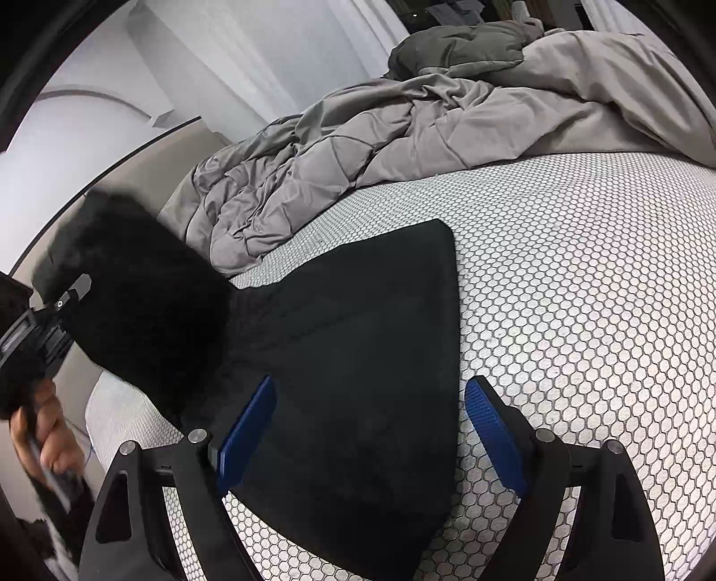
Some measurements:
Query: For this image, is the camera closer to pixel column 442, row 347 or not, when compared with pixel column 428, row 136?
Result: yes
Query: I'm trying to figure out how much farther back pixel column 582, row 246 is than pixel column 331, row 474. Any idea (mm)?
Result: It's 30mm farther away.
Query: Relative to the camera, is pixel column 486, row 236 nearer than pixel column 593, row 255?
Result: no
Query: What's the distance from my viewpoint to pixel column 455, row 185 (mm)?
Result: Estimated at 359mm.
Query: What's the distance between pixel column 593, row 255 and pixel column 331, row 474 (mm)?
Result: 263mm or so.
